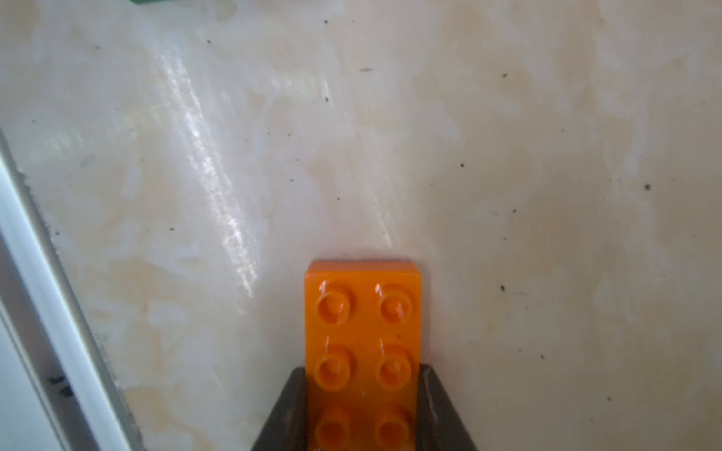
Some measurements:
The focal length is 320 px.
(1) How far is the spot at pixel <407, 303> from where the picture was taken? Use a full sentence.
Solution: Measured from the camera, the spot at pixel <407, 303> is 8.7 cm away.
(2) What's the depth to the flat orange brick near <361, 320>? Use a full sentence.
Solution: The z-distance from the camera to the flat orange brick near <361, 320> is 8.9 cm.
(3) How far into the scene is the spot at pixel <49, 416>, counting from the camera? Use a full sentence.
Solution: The depth at the spot at pixel <49, 416> is 9.9 cm.
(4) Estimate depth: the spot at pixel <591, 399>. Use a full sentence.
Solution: Relative to the camera, the spot at pixel <591, 399> sits at a depth of 11.4 cm.
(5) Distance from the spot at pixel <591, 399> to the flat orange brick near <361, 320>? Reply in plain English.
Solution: Straight-line distance, the flat orange brick near <361, 320> to the spot at pixel <591, 399>: 8.9 cm.
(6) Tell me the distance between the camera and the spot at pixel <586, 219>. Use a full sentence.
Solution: The estimated depth of the spot at pixel <586, 219> from the camera is 10.4 cm.
